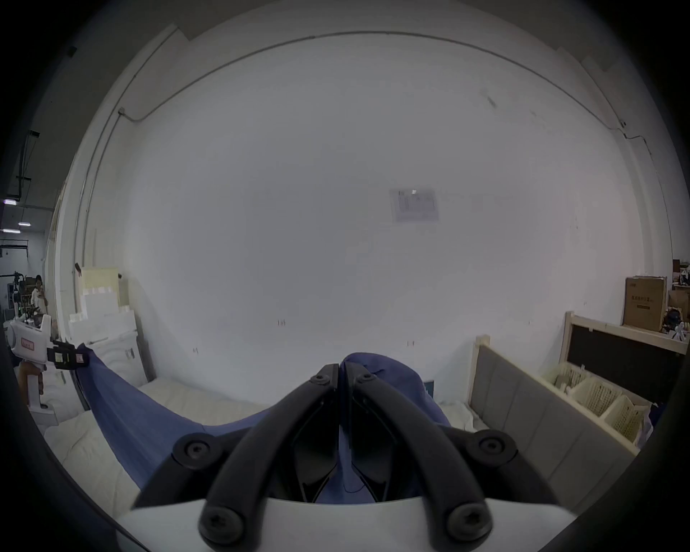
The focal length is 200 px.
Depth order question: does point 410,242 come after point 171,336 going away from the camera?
no
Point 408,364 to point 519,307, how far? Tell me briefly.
approx 68.1 cm
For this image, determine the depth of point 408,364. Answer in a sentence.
The depth is 88.8 cm.
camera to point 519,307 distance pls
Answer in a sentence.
I'd estimate 83.0 cm.
